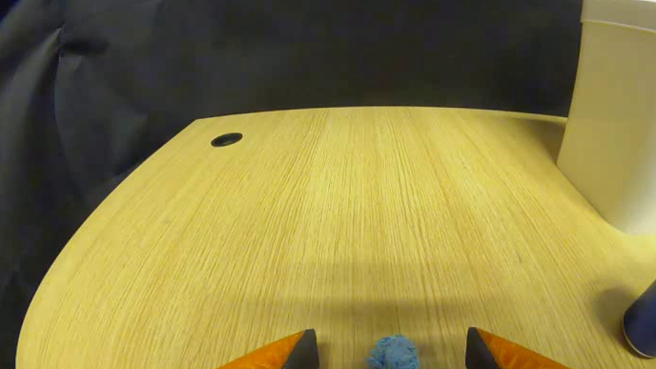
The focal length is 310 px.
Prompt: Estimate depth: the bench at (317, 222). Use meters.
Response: 0.281

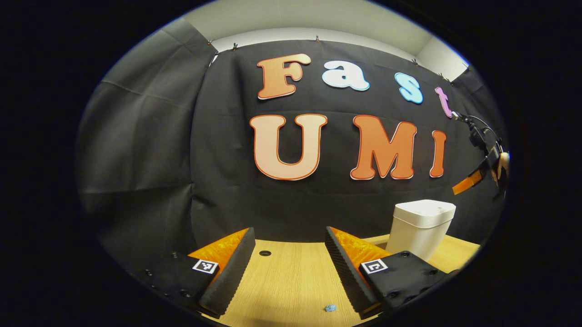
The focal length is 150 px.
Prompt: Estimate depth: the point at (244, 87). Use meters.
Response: 0.647

